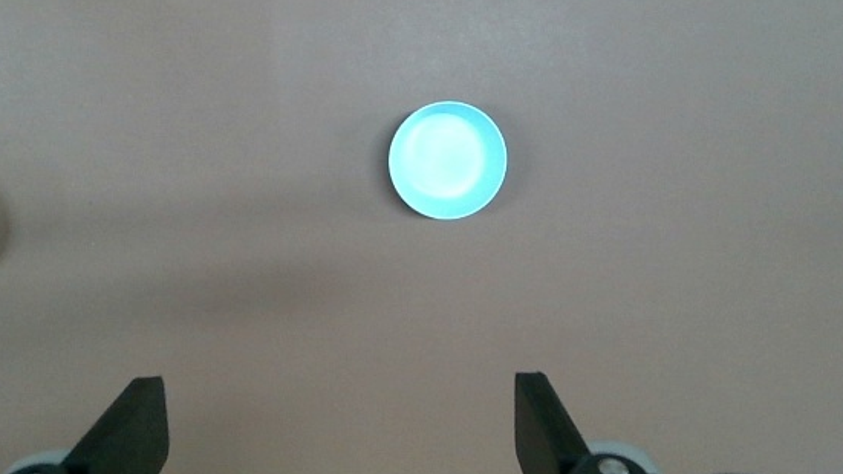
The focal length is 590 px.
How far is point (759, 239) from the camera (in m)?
0.65
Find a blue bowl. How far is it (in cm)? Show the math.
Position in the image: (449, 147)
Edge pixels: (448, 101), (448, 219)
Size in pixels = 219 - 101 = 118 px
Actual size ~ 12.3 cm
Distance = focal length * actual size / size in pixels = 590 * 12.3 / 118 = 61.5 cm
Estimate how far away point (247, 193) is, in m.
0.64
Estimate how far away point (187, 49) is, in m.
0.62
